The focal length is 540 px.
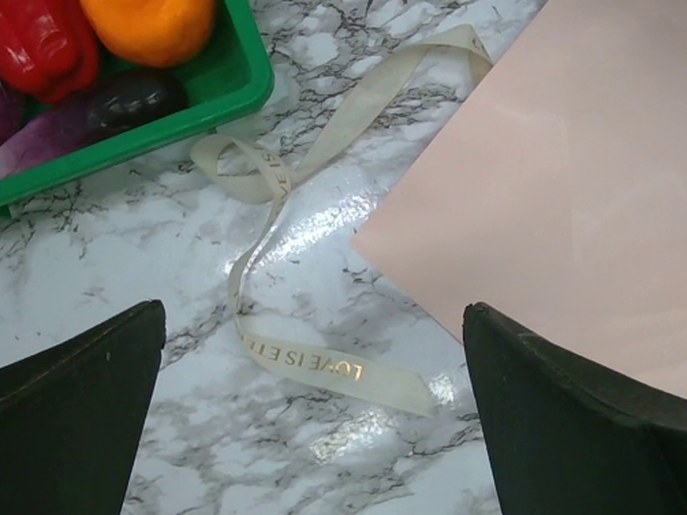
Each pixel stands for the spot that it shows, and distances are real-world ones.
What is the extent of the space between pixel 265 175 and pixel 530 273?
18.1cm

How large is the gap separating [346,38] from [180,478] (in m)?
0.310

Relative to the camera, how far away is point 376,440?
0.348 meters

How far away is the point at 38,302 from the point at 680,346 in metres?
0.420

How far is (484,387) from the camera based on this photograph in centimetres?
13.2

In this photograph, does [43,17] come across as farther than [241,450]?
No

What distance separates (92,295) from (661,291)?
36.9 centimetres

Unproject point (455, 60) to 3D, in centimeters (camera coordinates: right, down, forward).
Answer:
(7.2, -12.7, 34.3)

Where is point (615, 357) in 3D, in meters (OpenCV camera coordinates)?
(0.171, 0.063, 0.340)

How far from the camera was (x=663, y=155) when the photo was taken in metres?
0.336

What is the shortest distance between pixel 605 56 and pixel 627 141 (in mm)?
56

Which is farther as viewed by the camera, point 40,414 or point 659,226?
point 659,226

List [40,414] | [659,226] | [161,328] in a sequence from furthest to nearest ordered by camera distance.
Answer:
[659,226], [161,328], [40,414]

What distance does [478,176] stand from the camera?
1.121 ft

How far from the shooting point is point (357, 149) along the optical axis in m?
0.346

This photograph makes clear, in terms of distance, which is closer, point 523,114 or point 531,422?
point 531,422

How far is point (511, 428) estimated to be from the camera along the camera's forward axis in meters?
0.112

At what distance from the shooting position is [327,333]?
0.348 m

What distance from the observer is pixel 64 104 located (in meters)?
0.315

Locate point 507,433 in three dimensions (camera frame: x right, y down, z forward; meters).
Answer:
(0.035, 0.037, 0.115)

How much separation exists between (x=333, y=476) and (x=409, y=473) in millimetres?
49

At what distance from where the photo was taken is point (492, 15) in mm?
341

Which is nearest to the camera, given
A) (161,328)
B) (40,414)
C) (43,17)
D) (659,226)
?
(40,414)
